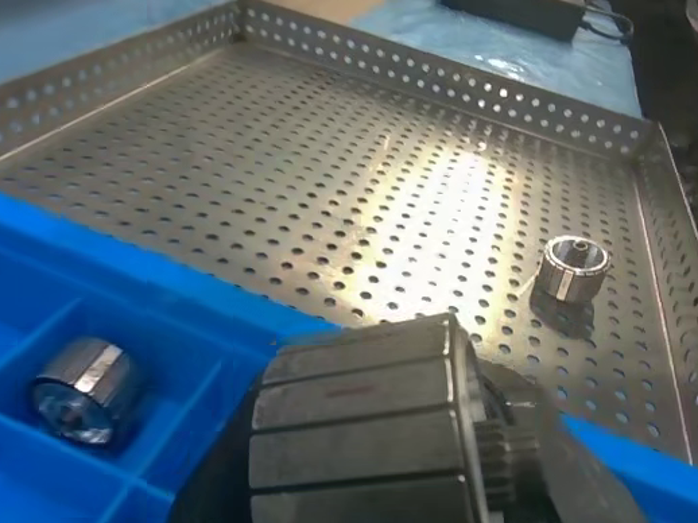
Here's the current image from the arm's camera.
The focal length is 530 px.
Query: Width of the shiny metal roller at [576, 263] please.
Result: 3.5 centimeters
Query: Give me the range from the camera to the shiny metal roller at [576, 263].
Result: 30.6 centimeters
